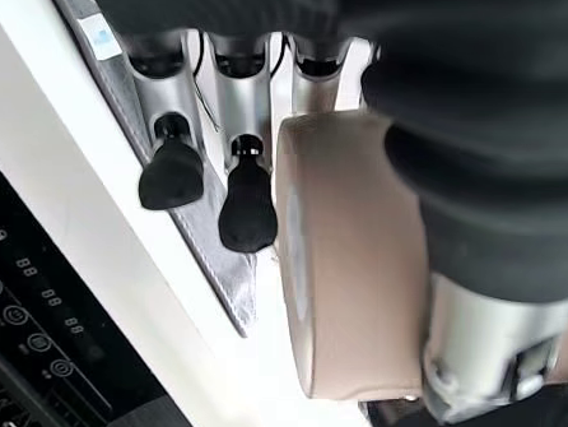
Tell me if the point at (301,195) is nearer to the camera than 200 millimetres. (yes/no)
Yes.
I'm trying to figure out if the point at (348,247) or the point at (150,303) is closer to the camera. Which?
The point at (348,247).
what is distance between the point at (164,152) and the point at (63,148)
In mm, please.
115 millimetres.
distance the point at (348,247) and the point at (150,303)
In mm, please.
164 millimetres.
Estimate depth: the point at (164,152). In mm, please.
117 millimetres.
